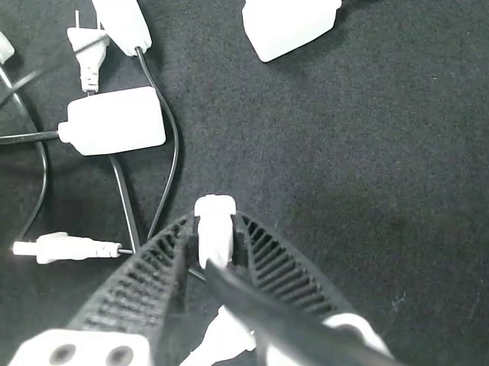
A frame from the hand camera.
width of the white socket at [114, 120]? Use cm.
approximately 3cm
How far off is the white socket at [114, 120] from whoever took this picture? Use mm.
approximately 188mm
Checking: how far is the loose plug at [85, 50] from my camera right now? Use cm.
approximately 22cm
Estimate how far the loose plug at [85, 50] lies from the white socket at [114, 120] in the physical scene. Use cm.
approximately 6cm
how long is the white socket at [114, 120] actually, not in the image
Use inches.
approximately 2in
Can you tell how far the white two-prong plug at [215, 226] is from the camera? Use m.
approximately 0.12m
